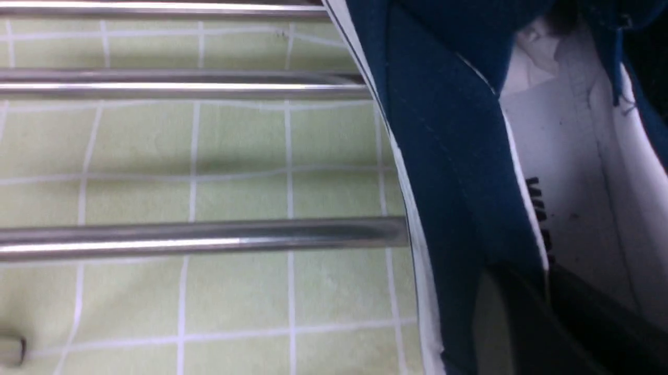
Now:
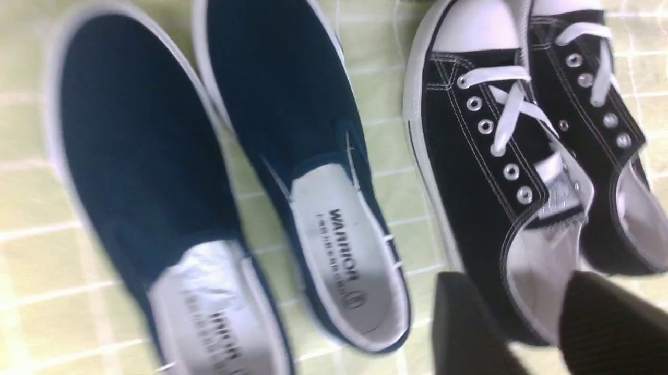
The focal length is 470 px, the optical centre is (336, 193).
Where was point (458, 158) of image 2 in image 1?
out of view
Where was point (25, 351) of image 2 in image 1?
out of view
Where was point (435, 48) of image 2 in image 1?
out of view
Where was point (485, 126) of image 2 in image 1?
out of view
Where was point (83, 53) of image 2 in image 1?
out of view
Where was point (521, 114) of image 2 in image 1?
out of view
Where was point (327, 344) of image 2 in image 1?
out of view
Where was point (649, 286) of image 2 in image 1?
out of view
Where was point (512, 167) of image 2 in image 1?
out of view
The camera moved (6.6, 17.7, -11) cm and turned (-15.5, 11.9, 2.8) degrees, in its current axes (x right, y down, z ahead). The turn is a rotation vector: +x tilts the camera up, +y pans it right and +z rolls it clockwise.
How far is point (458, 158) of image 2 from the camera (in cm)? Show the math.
Match in image 1: out of view, so can't triangulate
Depth by eye ≈ 32.6 cm
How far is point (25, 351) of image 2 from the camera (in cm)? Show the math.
Match in image 1: out of view, so can't triangulate
Depth by eye ≈ 29.4 cm
